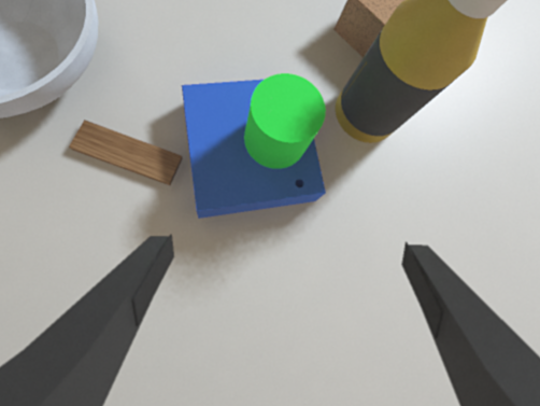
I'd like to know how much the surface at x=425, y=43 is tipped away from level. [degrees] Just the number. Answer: 63
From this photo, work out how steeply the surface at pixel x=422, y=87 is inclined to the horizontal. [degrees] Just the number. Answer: 90
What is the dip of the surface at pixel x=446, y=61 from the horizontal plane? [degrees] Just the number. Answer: 63
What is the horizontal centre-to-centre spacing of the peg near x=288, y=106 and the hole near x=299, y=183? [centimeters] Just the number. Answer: 3.6
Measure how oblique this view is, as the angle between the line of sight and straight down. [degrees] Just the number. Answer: 14
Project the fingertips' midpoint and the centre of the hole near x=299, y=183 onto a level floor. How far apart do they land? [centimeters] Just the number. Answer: 6.6
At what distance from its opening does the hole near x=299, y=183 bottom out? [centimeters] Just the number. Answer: 1.1
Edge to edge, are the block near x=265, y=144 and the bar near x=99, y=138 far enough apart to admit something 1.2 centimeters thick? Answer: Nope.
